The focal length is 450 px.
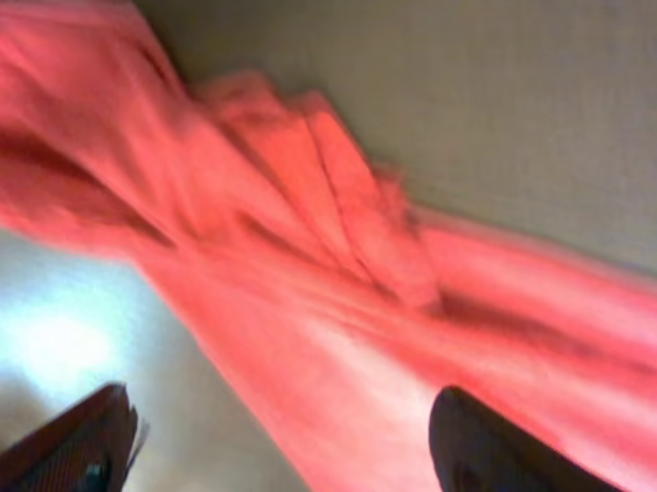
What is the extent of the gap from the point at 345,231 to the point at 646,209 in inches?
6.39

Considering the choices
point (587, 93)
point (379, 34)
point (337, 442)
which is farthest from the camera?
point (337, 442)

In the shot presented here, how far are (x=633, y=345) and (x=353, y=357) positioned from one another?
0.509 ft

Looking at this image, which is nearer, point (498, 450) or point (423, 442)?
point (498, 450)

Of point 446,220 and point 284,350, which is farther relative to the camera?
point 284,350

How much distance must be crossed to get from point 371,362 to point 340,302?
0.045 meters

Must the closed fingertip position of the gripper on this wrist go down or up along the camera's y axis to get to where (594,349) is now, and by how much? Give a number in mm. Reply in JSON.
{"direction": "down", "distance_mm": 23}

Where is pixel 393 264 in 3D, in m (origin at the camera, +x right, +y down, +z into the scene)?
(0.040, 0.011, 0.283)

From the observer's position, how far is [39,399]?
1.278ft

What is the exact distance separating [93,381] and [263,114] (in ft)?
0.901

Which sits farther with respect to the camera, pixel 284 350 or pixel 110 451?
pixel 284 350

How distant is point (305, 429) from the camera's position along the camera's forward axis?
1.048 feet

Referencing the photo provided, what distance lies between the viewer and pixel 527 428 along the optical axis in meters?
0.279

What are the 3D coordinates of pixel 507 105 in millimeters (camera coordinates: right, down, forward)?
(102, -81, 268)

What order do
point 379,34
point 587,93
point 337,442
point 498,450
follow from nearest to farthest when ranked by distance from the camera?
point 498,450 < point 587,93 < point 379,34 < point 337,442

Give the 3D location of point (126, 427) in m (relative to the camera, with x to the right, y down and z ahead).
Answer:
(-0.043, 0.039, 0.090)

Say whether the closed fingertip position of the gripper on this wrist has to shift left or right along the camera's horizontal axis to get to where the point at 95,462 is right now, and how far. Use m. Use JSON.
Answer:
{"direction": "left", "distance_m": 0.030}

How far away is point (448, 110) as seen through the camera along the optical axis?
27.7 cm

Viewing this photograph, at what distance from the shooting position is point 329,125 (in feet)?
0.943

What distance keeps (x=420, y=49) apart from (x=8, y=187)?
0.318 meters

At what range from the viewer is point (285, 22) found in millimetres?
297

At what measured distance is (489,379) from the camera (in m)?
0.282

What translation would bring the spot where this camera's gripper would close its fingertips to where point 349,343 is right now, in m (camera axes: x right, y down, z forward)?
(0.024, 0.030, 0.203)

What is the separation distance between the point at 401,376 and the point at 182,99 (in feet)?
0.792

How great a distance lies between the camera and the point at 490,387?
0.283 meters

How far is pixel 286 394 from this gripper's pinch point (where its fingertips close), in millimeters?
238

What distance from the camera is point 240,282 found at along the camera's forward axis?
1.018 feet
